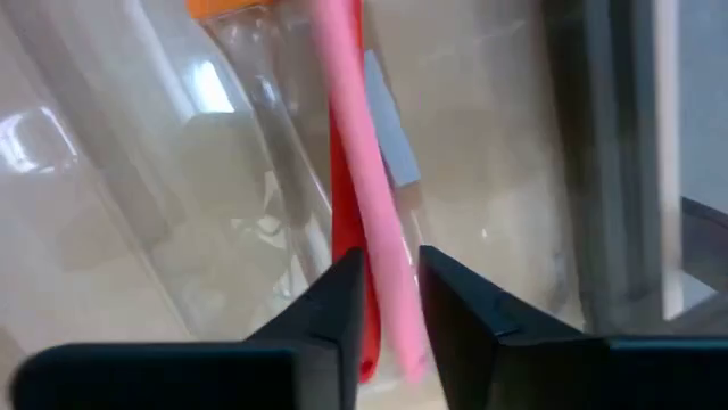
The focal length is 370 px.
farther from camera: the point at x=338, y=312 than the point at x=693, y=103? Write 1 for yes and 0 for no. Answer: 0
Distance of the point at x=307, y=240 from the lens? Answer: about 13.5 cm
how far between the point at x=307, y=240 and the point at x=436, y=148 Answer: about 5.6 cm
